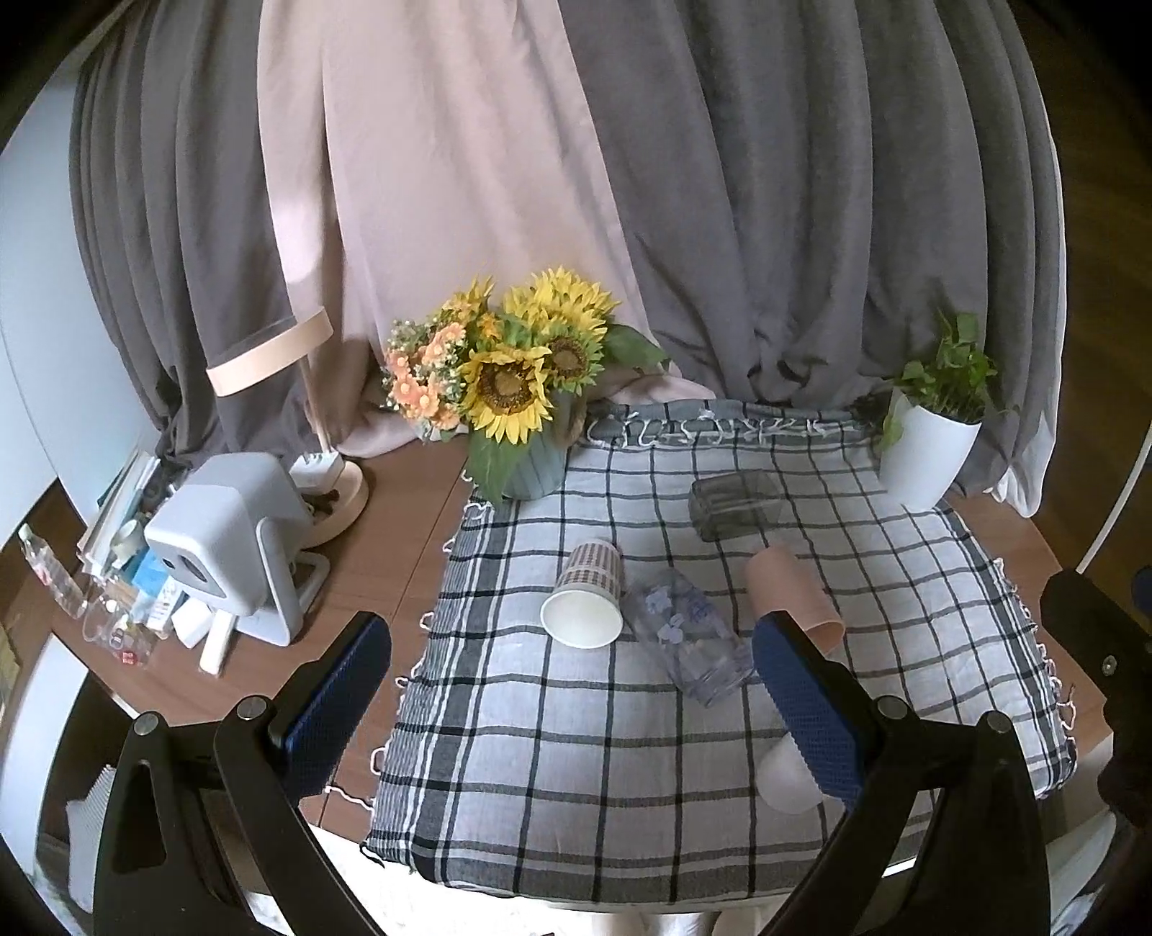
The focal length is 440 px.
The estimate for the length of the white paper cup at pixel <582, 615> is 10 cm.
